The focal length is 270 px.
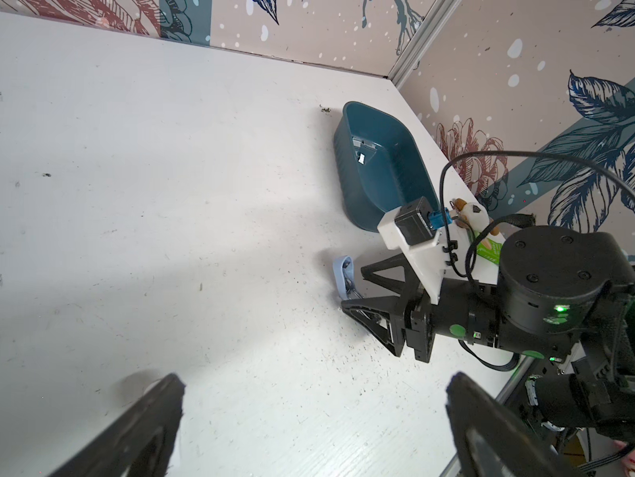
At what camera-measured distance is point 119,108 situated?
13.77 inches

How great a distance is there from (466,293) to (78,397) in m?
0.345

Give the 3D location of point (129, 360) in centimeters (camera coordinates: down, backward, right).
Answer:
(10.0, -23.7, -16.7)

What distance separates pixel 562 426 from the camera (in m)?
0.400

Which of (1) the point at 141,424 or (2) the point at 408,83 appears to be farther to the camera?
(2) the point at 408,83

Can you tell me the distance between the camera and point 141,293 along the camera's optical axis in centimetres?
26.5

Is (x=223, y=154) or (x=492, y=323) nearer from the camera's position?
(x=492, y=323)

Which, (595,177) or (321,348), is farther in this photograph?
(595,177)

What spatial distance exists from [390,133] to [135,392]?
0.557m

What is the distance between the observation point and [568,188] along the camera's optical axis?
576 millimetres

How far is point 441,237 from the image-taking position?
26.2 cm

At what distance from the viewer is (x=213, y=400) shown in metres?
0.251

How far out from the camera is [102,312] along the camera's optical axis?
24.4 centimetres

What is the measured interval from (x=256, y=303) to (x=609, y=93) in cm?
71.5

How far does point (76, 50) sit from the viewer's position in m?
0.362

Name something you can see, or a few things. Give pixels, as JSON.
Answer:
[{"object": "staples", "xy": [362, 156]}]

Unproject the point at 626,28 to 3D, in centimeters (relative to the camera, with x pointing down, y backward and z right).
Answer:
(-34.0, -46.3, 53.6)

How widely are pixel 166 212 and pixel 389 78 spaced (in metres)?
0.798
